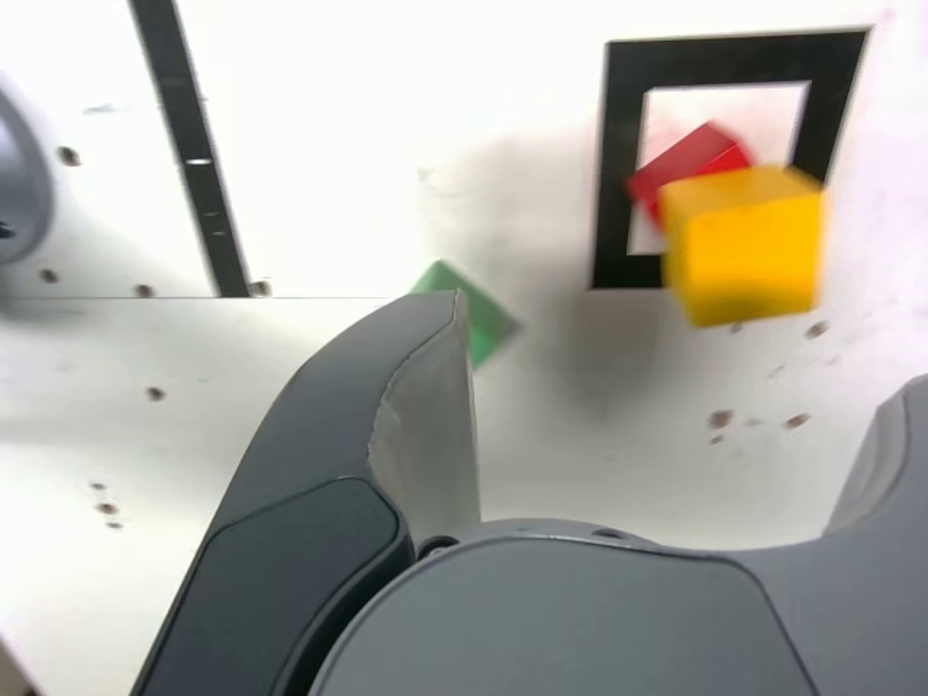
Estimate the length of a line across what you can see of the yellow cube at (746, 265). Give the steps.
True size ≈ 5.3 cm
Edge pixels: (734, 171), (754, 318)
Size in the image = √((754 - 734)² + (318 - 171)²) = 148 px
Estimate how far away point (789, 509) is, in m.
0.332
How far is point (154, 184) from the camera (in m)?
0.264
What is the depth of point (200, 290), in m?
0.291
